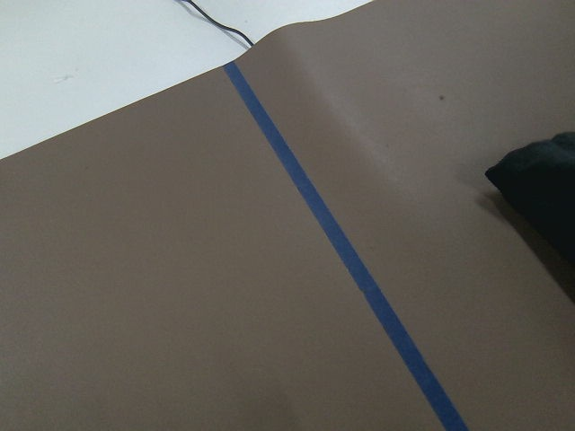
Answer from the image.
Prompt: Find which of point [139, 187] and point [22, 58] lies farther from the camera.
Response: Point [22, 58]

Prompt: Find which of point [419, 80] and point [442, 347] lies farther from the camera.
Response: Point [419, 80]

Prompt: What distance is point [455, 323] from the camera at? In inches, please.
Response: 9 in

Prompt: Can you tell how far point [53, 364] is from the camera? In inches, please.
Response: 10 in

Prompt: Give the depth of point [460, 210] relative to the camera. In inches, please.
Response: 10 in

